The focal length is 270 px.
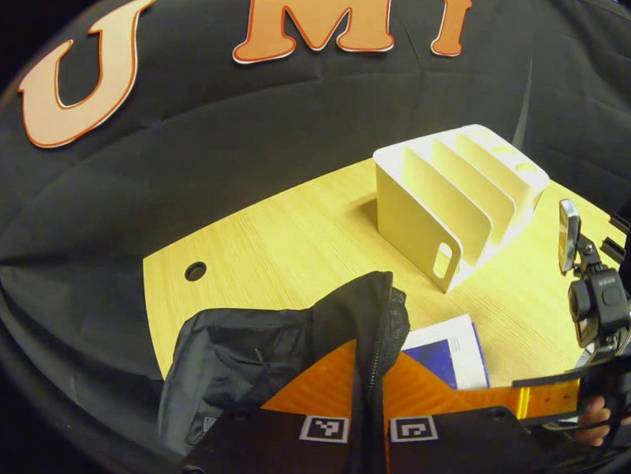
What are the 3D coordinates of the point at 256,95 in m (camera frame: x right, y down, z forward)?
(-0.129, -0.315, 0.449)

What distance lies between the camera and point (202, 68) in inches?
13.80

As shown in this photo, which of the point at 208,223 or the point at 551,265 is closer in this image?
the point at 551,265

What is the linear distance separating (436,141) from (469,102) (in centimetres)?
50.2

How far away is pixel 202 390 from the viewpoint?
270 mm

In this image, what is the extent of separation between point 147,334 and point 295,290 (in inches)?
20.60

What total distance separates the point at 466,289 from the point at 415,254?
4.78 inches

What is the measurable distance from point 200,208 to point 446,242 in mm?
539

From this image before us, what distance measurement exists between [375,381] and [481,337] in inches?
14.10

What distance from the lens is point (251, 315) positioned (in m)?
0.363

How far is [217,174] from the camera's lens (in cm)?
55.2

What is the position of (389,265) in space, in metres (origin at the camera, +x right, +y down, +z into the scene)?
(0.138, 0.060, 0.480)

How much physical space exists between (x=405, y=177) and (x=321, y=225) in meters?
0.218

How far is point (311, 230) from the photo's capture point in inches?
22.90

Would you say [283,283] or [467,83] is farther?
[467,83]

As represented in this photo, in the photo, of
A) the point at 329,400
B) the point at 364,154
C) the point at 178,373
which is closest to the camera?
the point at 329,400

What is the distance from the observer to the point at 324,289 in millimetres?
462

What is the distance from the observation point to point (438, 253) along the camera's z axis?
0.407 metres

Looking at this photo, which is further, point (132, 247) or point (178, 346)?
point (132, 247)

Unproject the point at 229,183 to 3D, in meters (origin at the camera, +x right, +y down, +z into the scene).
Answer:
(-0.205, -0.141, 0.586)

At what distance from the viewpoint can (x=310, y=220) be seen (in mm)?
606

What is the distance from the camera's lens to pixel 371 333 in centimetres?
12.3

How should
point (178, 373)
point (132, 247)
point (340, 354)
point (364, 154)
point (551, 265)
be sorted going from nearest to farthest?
point (340, 354), point (178, 373), point (551, 265), point (132, 247), point (364, 154)
